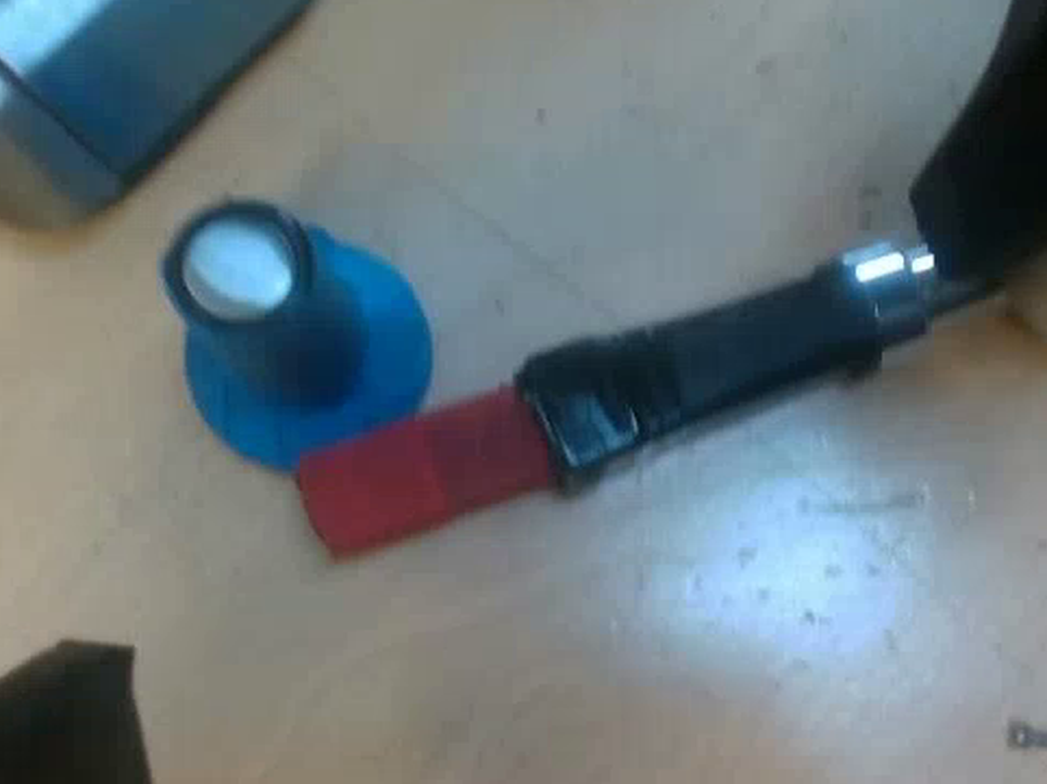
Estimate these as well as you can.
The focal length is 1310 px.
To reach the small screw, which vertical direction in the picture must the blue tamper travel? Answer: Down.
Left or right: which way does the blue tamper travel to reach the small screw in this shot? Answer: Right.
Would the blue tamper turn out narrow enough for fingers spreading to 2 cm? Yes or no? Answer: No.
